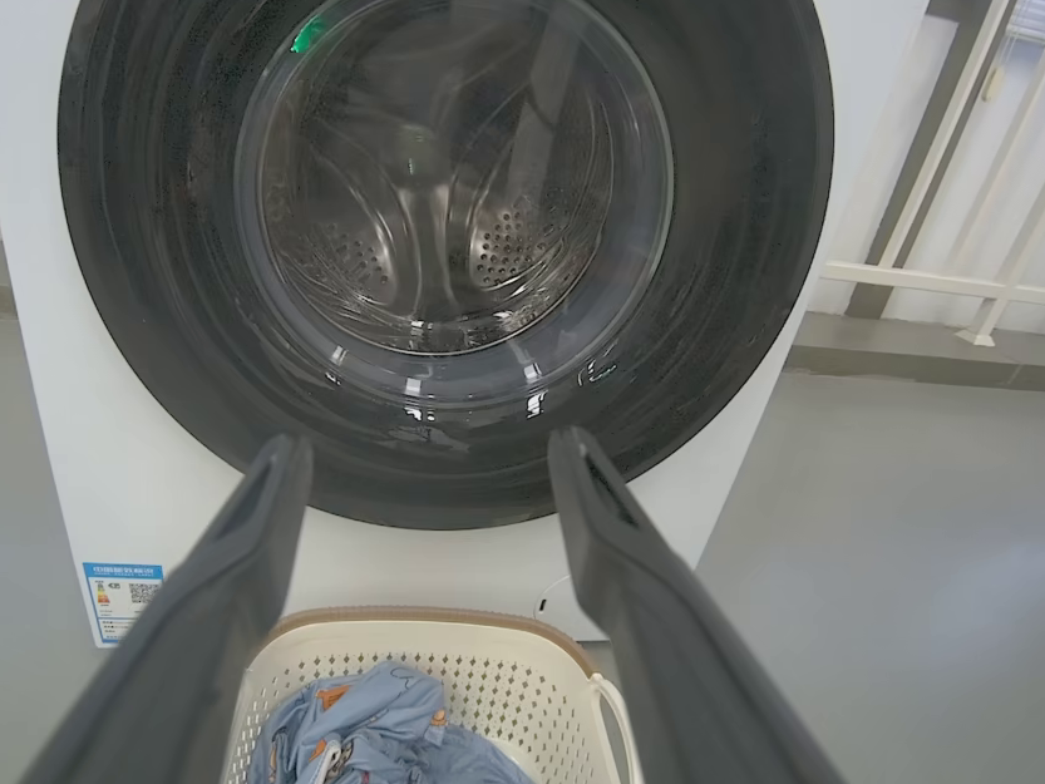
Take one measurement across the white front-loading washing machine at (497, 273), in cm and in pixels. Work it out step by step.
Physical size ≈ 50.8 cm
Opposite edges: (11, 273), (812, 273)
Apparent size = 812 - 11 = 801 px
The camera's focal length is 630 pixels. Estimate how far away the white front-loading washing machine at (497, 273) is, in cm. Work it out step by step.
Depth = focal length · physical size / apparent size = 630 · 50.8 / 801 = 40.0 cm
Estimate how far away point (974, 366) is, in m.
1.25
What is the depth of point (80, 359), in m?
0.42
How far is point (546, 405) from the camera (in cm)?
46.6
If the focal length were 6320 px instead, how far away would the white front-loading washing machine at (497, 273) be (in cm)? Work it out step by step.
Depth = focal length · physical size / apparent size = 6320 · 50.8 / 801 = 400.8 cm
